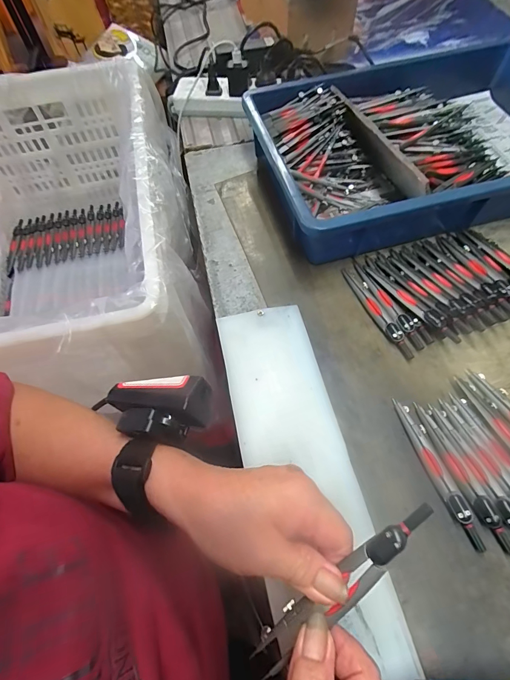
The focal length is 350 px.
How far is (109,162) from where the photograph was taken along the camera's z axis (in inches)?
25.30

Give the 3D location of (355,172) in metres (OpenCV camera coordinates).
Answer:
(0.138, -0.231, 0.484)

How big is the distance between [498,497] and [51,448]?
35.1 centimetres

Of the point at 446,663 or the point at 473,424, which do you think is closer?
the point at 446,663

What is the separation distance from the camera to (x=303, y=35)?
62.7cm

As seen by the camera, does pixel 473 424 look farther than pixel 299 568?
Yes

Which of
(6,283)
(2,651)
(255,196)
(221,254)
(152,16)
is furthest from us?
(152,16)

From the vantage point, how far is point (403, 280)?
39.8 cm

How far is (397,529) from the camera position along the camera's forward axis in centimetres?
19.7

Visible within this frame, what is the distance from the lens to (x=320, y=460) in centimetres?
31.1

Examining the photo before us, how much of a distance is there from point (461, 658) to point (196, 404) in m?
0.263

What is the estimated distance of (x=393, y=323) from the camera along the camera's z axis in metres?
0.376

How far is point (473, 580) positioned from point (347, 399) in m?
0.169

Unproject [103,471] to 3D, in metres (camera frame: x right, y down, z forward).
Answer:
(-0.100, 0.087, 0.233)

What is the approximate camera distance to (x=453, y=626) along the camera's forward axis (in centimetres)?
26.1

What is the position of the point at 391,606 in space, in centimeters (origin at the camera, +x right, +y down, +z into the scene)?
(10.3, 20.1, 26.5)

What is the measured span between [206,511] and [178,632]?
0.131 meters

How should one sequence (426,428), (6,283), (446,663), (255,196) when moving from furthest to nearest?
(6,283), (255,196), (426,428), (446,663)

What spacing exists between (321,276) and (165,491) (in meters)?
0.307

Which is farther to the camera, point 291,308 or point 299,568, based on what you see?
point 291,308

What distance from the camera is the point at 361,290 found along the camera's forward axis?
407 millimetres

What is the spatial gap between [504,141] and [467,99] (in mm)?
100

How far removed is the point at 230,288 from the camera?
42.2 centimetres
